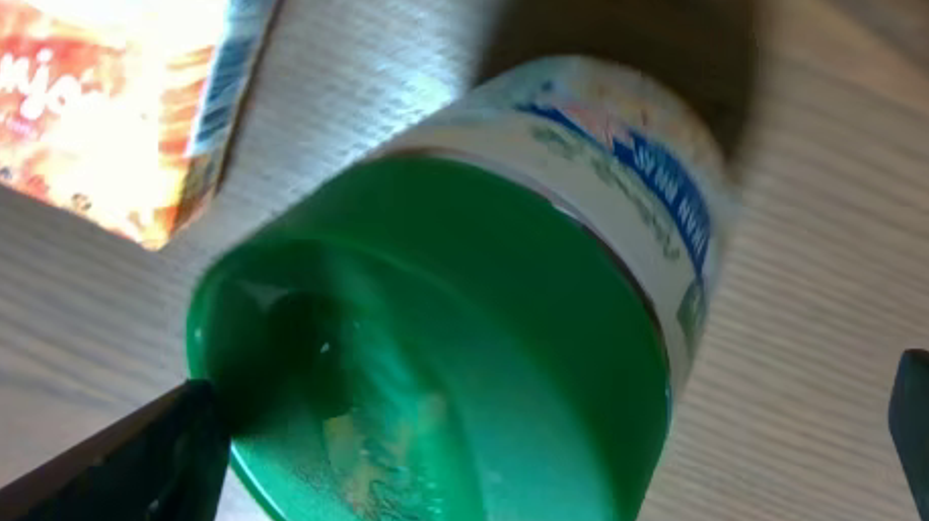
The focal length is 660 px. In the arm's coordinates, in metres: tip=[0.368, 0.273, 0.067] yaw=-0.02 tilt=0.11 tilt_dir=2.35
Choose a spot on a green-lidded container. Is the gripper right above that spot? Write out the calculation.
Green-lidded container: at (447, 327)
Spot straight below the gripper: (540, 420)
Gap right in the image ≈ -0.010 m
Gap up in the image ≈ 0.022 m
Image right, in the arm's axes = (cos(yaw), sin(yaw)) = (cos(-0.02), sin(-0.02)) = (1.000, -0.020)
Image up, in the arm's axes = (-sin(yaw), cos(yaw)) = (0.020, 1.000)
Move = gap right · image right + gap up · image up = -0.010 · (1.000, -0.020) + 0.022 · (0.020, 1.000) = (-0.010, 0.022) m
New position = tip + move = (0.368, 0.273) + (-0.010, 0.022) = (0.358, 0.295) m
Length of the move = √((-0.010)² + 0.022²) = 0.024 m
Lined up (within 0.02 m)? 0.024 ≥ 0.02, so no
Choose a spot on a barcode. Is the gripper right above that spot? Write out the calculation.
Barcode: at (234, 51)
Spot straight below the gripper: (540, 420)
Gap right in the image ≈ -0.071 m
Gap up in the image ≈ 0.043 m
Image right, in the arm's axes = (cos(yaw), sin(yaw)) = (cos(-0.02), sin(-0.02)) = (1.000, -0.020)
Image up, in the arm's axes = (-sin(yaw), cos(yaw)) = (0.020, 1.000)
Move = gap right · image right + gap up · image up = -0.071 · (1.000, -0.020) + 0.043 · (0.020, 1.000) = (-0.070, 0.044) m
New position = tip + move = (0.368, 0.273) + (-0.070, 0.044) = (0.298, 0.317) m
Length of the move = √((-0.070)² + 0.044²) = 0.083 m
Lined up (within 0.02 m)? 0.083 ≥ 0.02, so no
